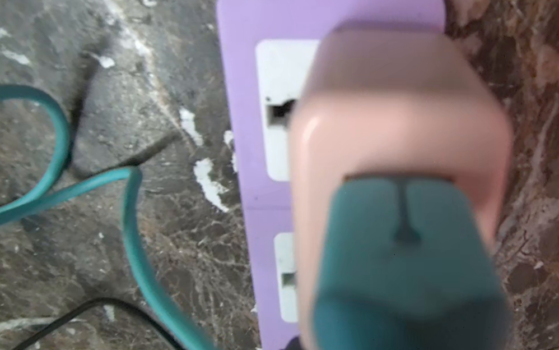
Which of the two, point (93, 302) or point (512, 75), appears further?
point (93, 302)

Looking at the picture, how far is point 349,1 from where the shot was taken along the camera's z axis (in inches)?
3.03

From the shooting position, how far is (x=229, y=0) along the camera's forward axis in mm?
80

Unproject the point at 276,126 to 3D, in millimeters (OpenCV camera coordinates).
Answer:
(0, -11, 91)

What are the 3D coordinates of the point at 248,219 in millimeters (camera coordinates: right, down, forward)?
(-7, 11, 107)

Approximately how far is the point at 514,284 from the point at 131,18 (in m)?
0.17

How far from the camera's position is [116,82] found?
0.418 feet

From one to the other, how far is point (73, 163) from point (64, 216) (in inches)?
0.89

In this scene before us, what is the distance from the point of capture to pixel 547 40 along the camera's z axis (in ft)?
0.31

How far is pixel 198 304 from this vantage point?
0.17 metres

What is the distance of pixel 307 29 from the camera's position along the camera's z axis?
0.08 meters

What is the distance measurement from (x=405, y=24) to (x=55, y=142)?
0.390ft

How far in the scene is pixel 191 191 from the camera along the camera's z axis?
14.4 centimetres

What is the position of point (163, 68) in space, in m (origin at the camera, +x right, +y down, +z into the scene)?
(-0.033, -0.031, 0.122)

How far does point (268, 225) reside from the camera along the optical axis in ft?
0.35

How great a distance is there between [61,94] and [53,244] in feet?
0.20

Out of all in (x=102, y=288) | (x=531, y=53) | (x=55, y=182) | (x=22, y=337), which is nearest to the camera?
(x=531, y=53)

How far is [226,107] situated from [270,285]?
0.05 metres

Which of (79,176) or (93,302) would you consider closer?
(79,176)

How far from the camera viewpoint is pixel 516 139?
113 millimetres

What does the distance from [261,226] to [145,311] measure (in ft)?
0.32

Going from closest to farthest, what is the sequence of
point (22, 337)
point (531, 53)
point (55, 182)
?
point (531, 53) < point (55, 182) < point (22, 337)

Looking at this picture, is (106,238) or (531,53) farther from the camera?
(106,238)
